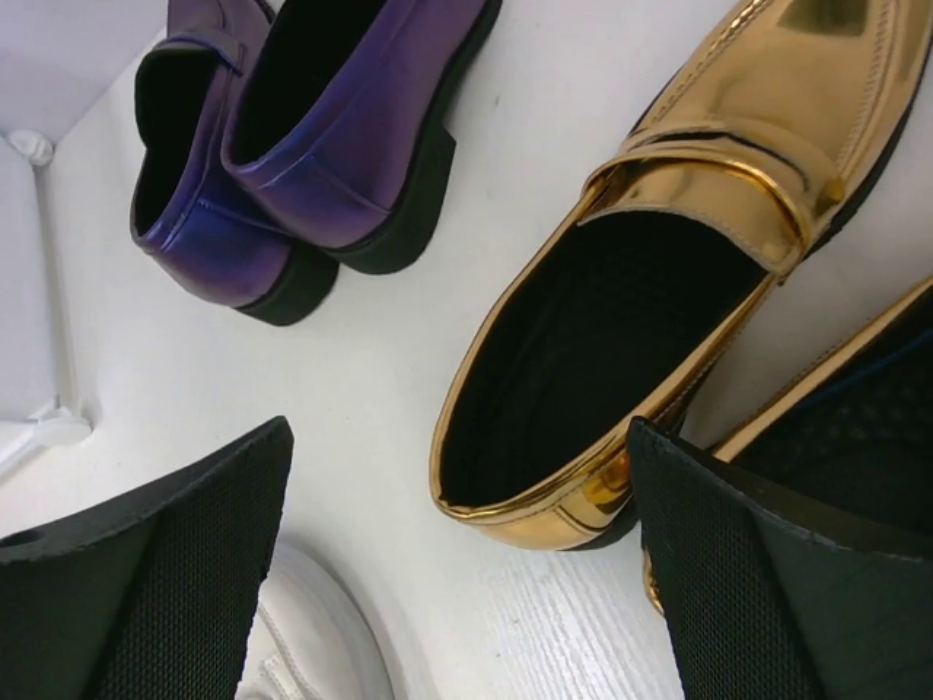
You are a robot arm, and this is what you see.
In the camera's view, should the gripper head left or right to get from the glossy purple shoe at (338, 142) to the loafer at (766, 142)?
Right
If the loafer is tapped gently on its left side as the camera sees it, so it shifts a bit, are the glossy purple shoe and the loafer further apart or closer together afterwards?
Further apart
